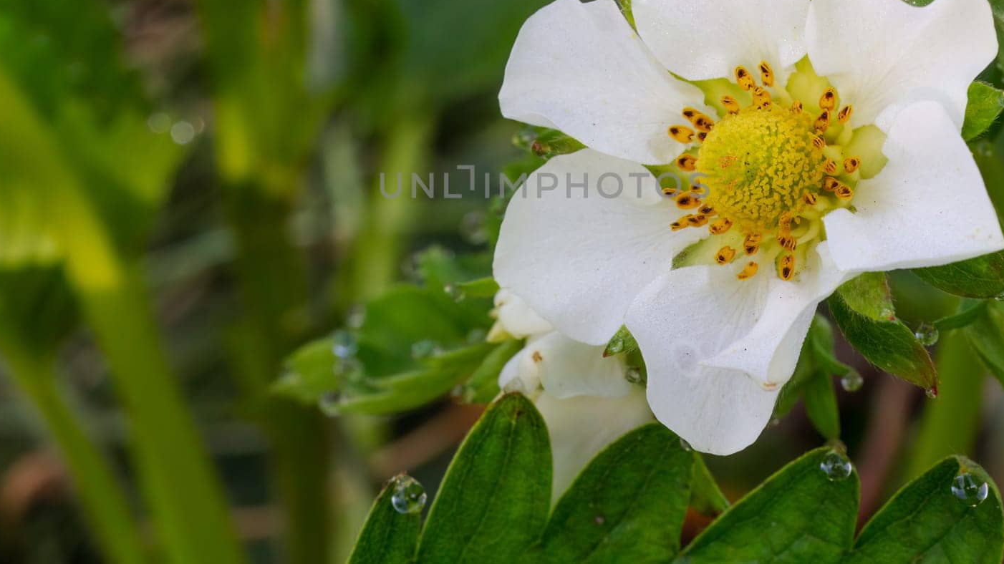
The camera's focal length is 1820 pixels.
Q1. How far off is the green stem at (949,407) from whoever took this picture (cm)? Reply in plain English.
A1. The green stem at (949,407) lies at roughly 12 cm from the camera.

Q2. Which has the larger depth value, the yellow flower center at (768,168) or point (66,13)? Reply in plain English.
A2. Of the yellow flower center at (768,168) and point (66,13), the one farther from the camera is point (66,13).

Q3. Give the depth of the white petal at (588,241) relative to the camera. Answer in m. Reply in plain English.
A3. Relative to the camera, the white petal at (588,241) sits at a depth of 0.09 m.

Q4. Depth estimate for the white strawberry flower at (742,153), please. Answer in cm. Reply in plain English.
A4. Along the camera's viewing axis, the white strawberry flower at (742,153) is 9 cm out.

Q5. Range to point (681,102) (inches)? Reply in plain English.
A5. Point (681,102) lies at roughly 4 in from the camera.

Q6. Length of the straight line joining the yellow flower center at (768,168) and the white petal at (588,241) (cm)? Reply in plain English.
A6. From the yellow flower center at (768,168) to the white petal at (588,241) it is 1 cm.

